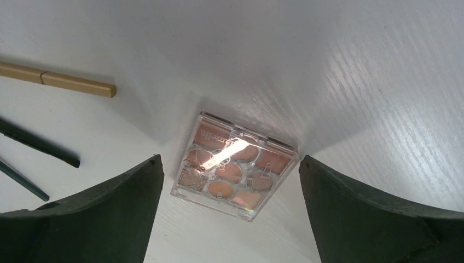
[INFO] object width the square peach compact at 237,164: 6.7 cm.
